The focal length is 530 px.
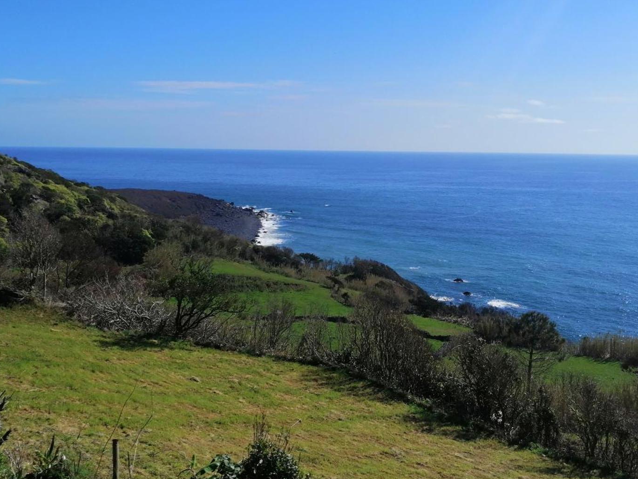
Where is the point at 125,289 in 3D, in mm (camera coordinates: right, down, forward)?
(-10826, 2728, 30614)

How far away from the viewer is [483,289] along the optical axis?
67727 millimetres

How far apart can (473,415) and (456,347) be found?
11.6 ft

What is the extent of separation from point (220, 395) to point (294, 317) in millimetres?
15986

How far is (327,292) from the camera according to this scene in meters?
52.0

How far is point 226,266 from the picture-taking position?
177 feet

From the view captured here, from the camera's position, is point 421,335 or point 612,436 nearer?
point 612,436

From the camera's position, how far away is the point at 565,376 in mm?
31543

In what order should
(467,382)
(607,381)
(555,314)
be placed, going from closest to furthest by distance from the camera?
(467,382), (607,381), (555,314)

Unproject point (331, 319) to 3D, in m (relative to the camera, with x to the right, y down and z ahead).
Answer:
(1.01, 6.22, 42.09)

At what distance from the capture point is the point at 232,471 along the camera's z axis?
795cm

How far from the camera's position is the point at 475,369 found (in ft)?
76.9

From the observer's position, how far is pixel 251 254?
66706 mm

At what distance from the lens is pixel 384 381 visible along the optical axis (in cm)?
2600

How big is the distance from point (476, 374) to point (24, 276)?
2355 cm

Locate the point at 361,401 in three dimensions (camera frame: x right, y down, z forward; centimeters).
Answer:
(183, 689, 2322)

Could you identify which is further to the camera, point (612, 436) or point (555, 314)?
point (555, 314)

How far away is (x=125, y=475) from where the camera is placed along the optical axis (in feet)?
34.8

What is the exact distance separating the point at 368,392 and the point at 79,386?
1251cm

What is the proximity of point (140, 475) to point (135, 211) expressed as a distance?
206 ft

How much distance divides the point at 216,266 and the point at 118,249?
28.9 ft

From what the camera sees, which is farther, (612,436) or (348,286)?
(348,286)

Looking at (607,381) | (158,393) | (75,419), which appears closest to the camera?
(75,419)
